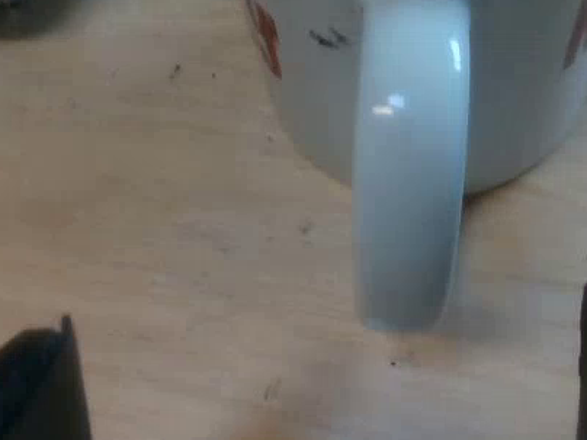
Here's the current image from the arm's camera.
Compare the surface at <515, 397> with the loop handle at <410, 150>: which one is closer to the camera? It's the loop handle at <410, 150>.
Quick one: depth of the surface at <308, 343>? 19.6 cm.
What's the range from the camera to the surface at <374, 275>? Somewhere near 13.9 cm.
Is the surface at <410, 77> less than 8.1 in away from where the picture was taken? Yes
